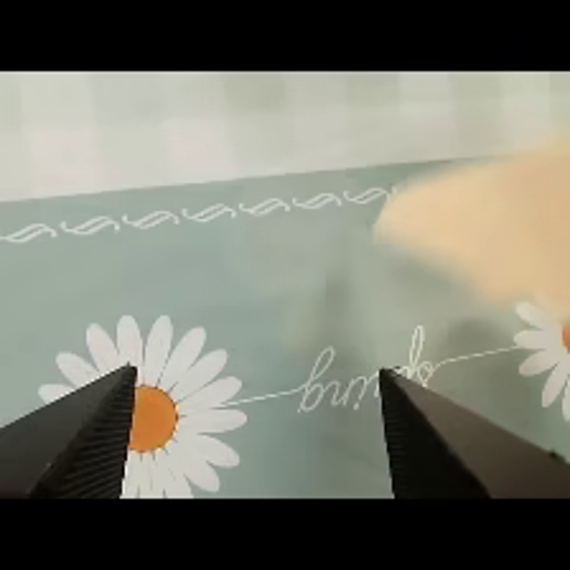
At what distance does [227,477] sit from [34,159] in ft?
0.71

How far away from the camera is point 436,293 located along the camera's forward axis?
0.41 m

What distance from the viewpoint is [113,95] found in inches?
14.06

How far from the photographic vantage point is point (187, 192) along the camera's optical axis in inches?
14.49

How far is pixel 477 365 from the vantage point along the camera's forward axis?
415 millimetres

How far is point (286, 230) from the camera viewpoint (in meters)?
0.38

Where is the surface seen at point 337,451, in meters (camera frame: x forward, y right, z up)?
(0.386, 0.045, -0.099)

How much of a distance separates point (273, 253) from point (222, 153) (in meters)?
0.07

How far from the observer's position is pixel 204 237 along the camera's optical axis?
370 millimetres

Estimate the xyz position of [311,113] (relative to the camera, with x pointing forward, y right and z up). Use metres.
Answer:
(0.390, 0.029, 0.116)

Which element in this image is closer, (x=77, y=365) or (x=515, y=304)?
(x=77, y=365)

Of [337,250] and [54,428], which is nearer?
[54,428]

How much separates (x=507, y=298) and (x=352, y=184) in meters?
0.14

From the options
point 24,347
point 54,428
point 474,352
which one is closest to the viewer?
point 54,428

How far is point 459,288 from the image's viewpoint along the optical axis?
1.358 ft

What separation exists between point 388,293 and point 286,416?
104 mm

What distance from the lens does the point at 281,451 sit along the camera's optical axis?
1.234 ft

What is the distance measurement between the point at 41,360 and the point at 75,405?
260 millimetres

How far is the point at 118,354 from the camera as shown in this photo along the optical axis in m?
0.35

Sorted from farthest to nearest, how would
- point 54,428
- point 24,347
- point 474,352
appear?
point 474,352
point 24,347
point 54,428

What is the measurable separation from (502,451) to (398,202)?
33.5 cm

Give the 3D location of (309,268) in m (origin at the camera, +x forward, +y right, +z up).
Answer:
(0.387, 0.027, 0.017)

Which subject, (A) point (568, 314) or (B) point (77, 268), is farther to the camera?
(A) point (568, 314)
